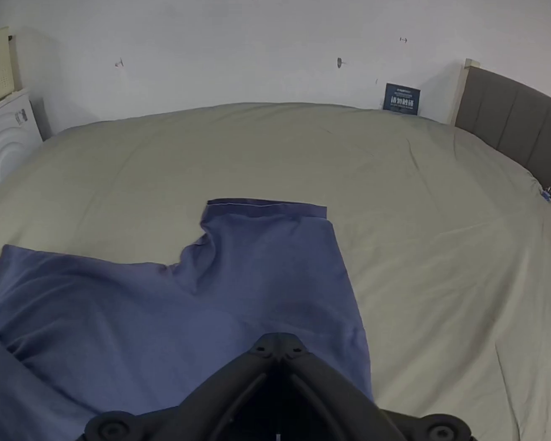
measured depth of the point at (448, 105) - 87.2 cm
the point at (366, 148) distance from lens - 52.1 cm
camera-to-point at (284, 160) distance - 46.7 cm
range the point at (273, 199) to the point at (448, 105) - 111.5 cm
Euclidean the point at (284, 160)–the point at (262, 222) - 20.0 cm
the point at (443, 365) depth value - 16.8 cm
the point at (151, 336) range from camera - 19.9 cm
